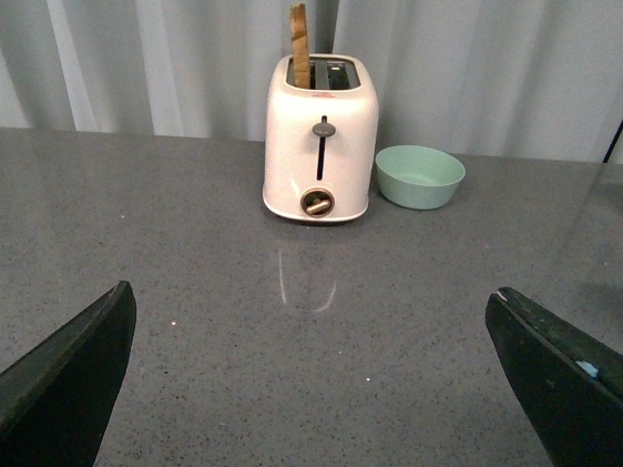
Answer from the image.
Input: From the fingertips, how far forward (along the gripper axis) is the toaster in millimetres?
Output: 365 mm
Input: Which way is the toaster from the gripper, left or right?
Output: right
